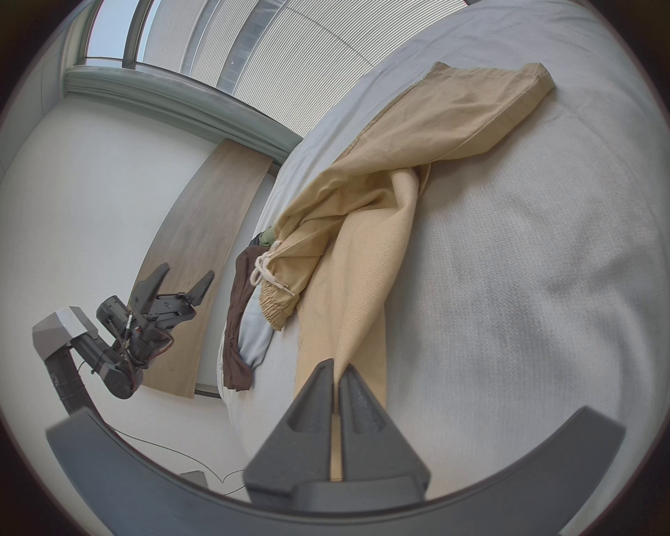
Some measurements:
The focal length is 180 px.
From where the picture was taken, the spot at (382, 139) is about 14.0 cm away.
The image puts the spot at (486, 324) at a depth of 8.7 cm.
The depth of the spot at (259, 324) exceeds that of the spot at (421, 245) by 19.7 cm.
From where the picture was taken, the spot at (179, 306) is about 23.5 cm away.
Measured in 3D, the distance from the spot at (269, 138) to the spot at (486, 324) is 136.9 cm.
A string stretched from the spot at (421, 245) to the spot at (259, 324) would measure 32.9 cm.
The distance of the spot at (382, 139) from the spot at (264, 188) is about 114.2 cm.
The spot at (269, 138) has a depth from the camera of 98.8 cm.
